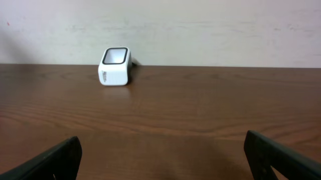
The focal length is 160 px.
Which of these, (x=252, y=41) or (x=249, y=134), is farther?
(x=252, y=41)

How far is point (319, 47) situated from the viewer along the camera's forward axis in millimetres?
511

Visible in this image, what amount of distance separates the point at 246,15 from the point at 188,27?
0.579 feet

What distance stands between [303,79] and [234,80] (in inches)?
8.07

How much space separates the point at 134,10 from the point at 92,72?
0.867ft

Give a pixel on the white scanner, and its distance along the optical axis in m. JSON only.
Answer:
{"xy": [116, 66], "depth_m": 0.472}

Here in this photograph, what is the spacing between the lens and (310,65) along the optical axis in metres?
0.542

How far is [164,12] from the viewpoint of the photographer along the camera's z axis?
52.2cm

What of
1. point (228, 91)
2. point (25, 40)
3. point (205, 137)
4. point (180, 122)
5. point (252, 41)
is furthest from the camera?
point (25, 40)

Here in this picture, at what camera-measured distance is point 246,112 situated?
0.371m

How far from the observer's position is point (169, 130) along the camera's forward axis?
0.333 meters

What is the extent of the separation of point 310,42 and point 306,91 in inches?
7.48

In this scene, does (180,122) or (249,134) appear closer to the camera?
(249,134)

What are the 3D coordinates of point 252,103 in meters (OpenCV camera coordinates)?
(0.228, 0.036, 0.397)

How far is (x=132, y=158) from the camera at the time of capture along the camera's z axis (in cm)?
28.1

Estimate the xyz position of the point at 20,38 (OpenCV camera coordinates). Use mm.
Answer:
(-552, -205, 644)

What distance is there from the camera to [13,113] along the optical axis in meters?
0.405

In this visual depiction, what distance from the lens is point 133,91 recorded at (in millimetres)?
470
